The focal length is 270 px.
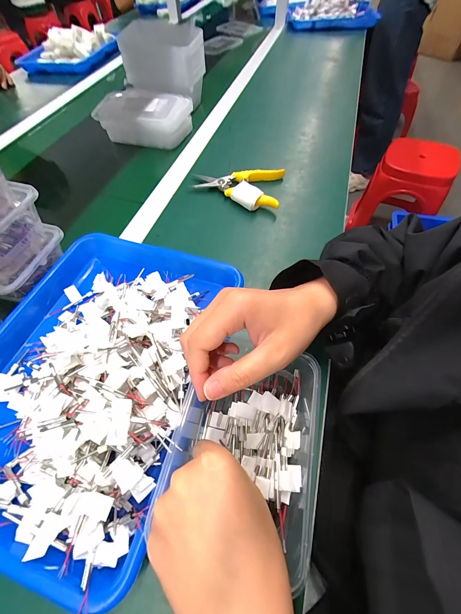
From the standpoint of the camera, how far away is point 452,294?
17.4cm

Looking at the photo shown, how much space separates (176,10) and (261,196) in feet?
4.02

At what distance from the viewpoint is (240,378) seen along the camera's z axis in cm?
18.2

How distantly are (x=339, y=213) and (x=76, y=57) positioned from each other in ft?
3.27

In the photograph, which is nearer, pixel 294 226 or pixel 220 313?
pixel 220 313

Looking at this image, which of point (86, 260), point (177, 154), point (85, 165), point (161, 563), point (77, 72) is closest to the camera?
point (161, 563)

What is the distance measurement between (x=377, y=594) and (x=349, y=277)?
0.23 m

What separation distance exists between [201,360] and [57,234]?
0.30m

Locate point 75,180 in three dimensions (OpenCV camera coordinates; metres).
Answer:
(-0.802, -0.655, 1.369)

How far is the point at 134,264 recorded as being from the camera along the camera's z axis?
381mm

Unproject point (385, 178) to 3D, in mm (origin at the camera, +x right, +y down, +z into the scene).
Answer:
(610, -504, 1041)

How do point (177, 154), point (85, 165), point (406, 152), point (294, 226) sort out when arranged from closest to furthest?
point (294, 226), point (177, 154), point (406, 152), point (85, 165)

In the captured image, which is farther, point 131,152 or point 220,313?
point 131,152

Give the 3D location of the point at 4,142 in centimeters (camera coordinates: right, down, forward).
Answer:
(-73.8, -53.7, 86.7)

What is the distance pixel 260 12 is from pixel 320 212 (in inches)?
56.90

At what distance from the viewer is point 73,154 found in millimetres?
1266

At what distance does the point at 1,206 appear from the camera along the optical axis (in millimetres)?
304

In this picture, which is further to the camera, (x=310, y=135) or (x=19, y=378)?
(x=310, y=135)

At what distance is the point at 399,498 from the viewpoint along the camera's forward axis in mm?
194

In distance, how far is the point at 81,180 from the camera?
4.514 feet

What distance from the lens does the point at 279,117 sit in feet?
2.15

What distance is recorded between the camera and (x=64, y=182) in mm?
1040

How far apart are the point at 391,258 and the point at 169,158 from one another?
502 mm
